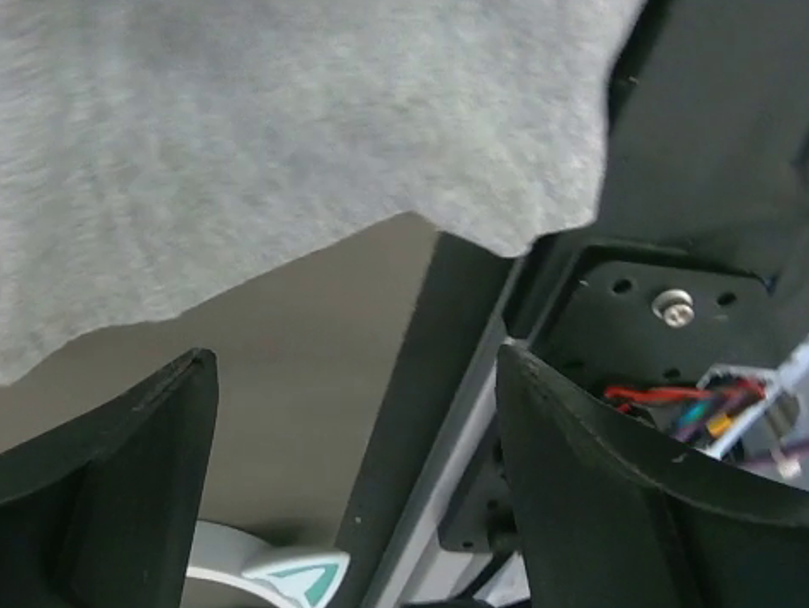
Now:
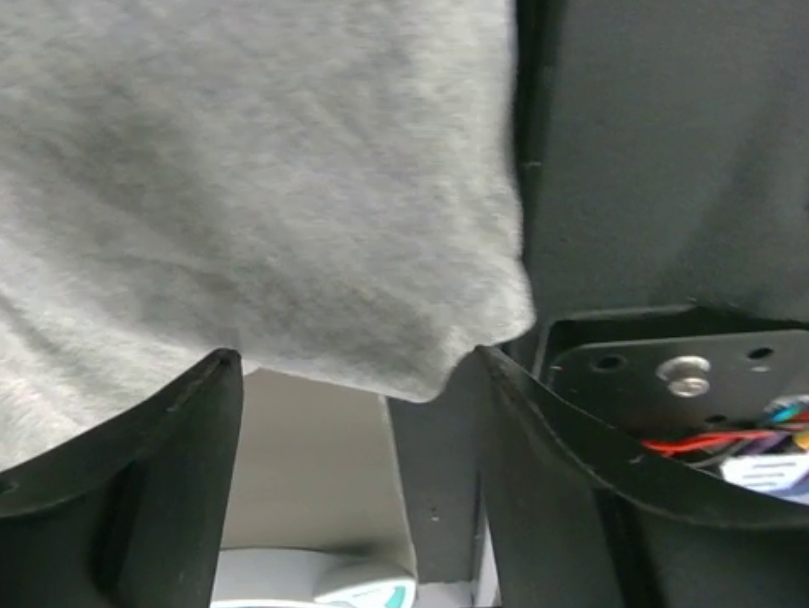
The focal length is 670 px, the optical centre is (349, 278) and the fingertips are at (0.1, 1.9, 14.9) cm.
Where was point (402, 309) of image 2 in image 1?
[507, 179]
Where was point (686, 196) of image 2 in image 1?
[720, 134]
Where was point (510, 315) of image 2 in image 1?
[586, 202]
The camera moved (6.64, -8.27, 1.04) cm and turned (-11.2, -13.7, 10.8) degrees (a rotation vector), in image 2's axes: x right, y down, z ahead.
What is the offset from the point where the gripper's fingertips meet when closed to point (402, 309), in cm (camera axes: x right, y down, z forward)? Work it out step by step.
Match in image 1: (507, 179)
Lens distortion: small
Corrected for the turn = (507, 179) rotated by (11.2, 13.7, -10.8) degrees = (665, -26)
Disparity in y = -26 − 309 = -335 px
Pixels from centre = -26 − 278 = -304 px
Depth = (focal length × move down − pixels from centre × move ahead) ÷ disparity = (670 × (-8.27) − (-304) × 1.04) ÷ (-335) = (-5540.9 − (-316.16)) ÷ (-335) = -5224.74 ÷ (-335) = 15.6 cm
Right of the camera = (x − centre x) × depth ÷ focal length = (402 − 349) × 15.6 ÷ 670 = 1.2 cm
Down from the camera = (y − centre y) × depth ÷ focal length = (309 − 278) × 15.6 ÷ 670 = 0.7 cm
Offset = (right, down, depth) − fingertips = (1.2, 0.7, 15.6) − (0.1, 1.9, 14.9) = (1.1, -1.2, 0.7) cm
Between the fingers? maybe
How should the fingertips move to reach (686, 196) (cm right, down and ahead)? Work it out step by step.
Match in image 1: (720, 134)
Lens distortion: small
Corrected for the turn = (720, 134) rotated by (11.2, 13.7, -10.8) degrees = (952, -162)
Disparity in y = -162 − 196 = -358 px
Pixels from centre = -162 − 278 = -440 px
Depth = (focal length × move down − pixels from centre × move ahead) ÷ disparity = (670 × (-8.27) − (-440) × 1.04) ÷ (-358) = (-5540.9 − (-457.6)) ÷ (-358) = -5083.3 ÷ (-358) = 14.2 cm
Right of the camera = (x − centre x) × depth ÷ focal length = (686 − 349) × 14.2 ÷ 670 = 7.1 cm
Down from the camera = (y − centre y) × depth ÷ focal length = (196 − 278) × 14.2 ÷ 670 = -1.7 cm
Offset = (right, down, depth) − fingertips = (7.1, -1.7, 14.2) − (0.1, 1.9, 14.9) = (7.0, -3.6, -0.7) cm
Between the fingers? no
